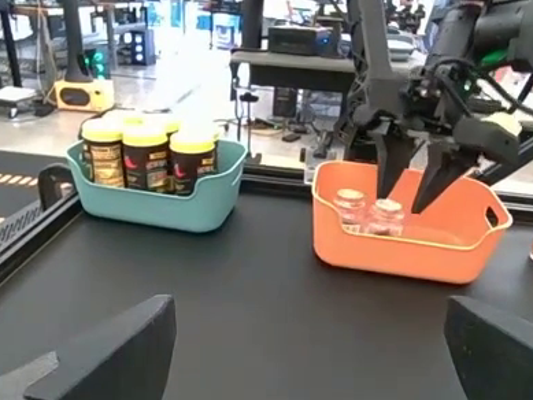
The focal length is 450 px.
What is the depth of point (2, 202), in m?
2.382
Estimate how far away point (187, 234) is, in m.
0.538
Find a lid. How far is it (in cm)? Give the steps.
Position in the image: (99, 130)
Edge pixels: (81, 130), (121, 130)
Size in pixels = 121 − 81 = 40 px
Physical size ≈ 4.6 cm
Depth = focal length × physical size ÷ size in pixels = 450 × 4.6 ÷ 40 = 51.8 cm
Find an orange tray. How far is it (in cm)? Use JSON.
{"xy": [440, 252], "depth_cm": 45.6}
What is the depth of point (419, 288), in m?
0.475
